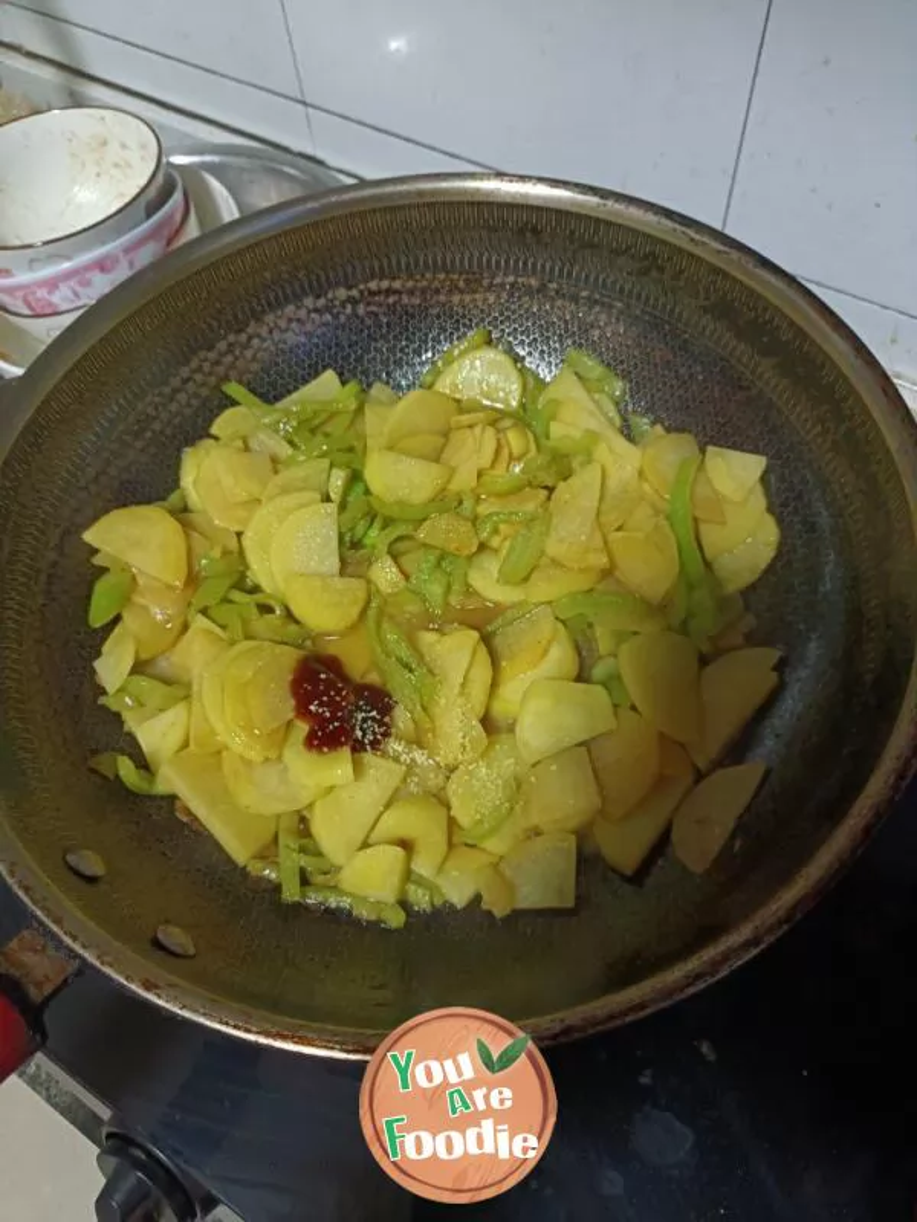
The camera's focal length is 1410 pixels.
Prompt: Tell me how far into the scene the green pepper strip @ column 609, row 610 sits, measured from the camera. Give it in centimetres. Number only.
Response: 47.1

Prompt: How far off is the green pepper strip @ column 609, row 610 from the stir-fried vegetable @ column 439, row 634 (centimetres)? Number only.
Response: 5.8

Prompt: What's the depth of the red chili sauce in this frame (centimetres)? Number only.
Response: 46.1

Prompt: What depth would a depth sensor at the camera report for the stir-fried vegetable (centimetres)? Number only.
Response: 47.8

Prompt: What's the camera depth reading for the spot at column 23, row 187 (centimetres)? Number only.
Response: 59.6

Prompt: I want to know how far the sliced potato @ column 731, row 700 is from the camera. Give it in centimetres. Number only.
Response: 45.4

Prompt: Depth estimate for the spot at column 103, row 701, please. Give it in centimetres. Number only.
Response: 47.3

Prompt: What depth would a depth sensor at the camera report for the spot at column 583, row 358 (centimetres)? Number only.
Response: 51.4

